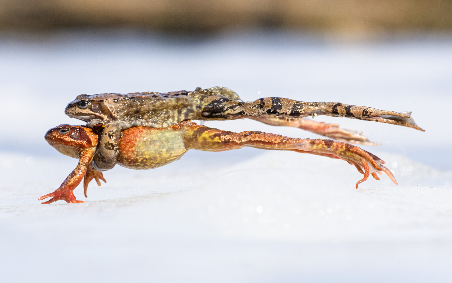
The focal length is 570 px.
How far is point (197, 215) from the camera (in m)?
0.204
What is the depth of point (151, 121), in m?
0.246
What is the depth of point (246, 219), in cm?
20.0
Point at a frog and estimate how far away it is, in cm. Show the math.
Location: (180, 142)
Endpoints: (58, 150), (383, 161)
Size in pixels = √((383 − 58)² + (161 − 150)²) = 325 px
Physical size ≈ 14.0 cm
Depth = focal length × physical size ÷ size in pixels = 570 × 14.0 ÷ 325 = 24.6 cm
